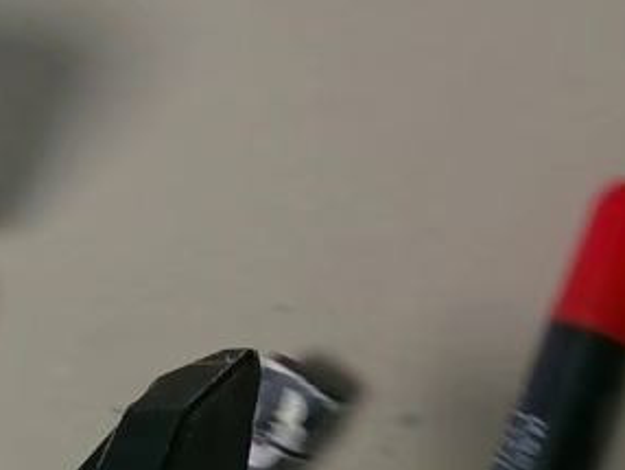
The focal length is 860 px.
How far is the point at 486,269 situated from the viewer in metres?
0.178

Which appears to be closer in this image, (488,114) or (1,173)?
(488,114)

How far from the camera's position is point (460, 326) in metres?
0.176

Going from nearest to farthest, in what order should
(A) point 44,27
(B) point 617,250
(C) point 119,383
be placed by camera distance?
(B) point 617,250, (C) point 119,383, (A) point 44,27

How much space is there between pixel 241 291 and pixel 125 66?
0.216 ft

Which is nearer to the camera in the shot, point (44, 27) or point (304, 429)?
point (304, 429)

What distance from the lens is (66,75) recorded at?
22.6 cm

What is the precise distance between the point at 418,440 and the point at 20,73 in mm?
136

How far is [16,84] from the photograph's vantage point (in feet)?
0.754

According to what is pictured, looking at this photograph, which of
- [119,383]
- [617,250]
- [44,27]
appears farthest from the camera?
[44,27]

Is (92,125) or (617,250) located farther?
(92,125)

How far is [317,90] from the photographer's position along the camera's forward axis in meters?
0.203

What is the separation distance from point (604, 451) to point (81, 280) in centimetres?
12.4

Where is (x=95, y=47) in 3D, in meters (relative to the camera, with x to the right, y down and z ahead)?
(-0.052, -0.045, 0.226)

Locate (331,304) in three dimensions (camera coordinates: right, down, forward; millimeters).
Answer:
(4, 15, 187)

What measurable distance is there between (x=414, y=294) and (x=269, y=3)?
80 millimetres

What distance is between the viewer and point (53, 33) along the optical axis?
0.230m

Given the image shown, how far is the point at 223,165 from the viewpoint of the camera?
8.06 inches

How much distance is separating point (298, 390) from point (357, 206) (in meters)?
0.046

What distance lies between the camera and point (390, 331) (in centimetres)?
18.1

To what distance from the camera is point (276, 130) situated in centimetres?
20.3

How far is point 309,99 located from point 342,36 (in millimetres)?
17

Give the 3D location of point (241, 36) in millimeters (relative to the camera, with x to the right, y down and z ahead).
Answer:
(-16, -46, 213)
